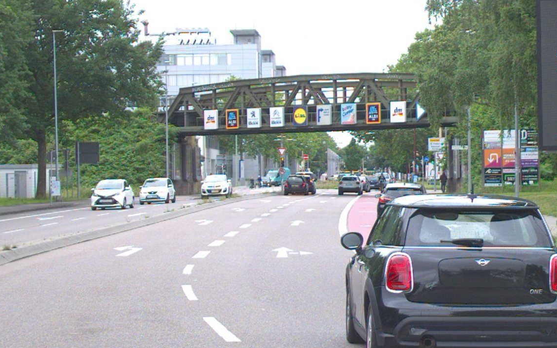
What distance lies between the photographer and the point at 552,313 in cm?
1226

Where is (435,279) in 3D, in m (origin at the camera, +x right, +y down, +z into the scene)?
(1.15, 0.77, 12.34)

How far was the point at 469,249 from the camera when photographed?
12427 mm

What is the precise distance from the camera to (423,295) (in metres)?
12.3

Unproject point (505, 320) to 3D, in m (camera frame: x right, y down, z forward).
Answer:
(1.65, 1.05, 12.14)

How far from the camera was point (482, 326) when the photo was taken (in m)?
12.1

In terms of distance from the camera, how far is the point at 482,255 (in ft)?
40.3

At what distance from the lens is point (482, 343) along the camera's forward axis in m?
12.1

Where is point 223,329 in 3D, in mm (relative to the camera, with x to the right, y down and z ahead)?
(-582, 1610, 17608)

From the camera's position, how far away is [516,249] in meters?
12.5

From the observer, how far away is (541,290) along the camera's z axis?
483 inches

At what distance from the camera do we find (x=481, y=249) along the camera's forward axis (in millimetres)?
12388
